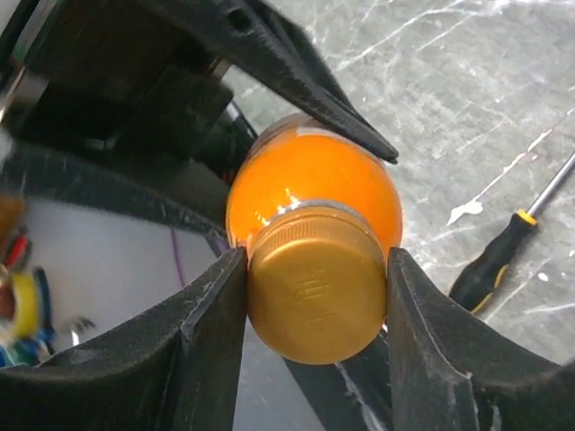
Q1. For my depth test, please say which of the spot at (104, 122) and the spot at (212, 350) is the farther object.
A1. spot at (104, 122)

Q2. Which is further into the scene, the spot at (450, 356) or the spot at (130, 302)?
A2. spot at (130, 302)

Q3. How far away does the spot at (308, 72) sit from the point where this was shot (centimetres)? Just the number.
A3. 21.0

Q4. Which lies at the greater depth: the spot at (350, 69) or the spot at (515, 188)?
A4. spot at (350, 69)

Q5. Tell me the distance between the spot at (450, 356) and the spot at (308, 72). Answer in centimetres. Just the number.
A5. 15.9

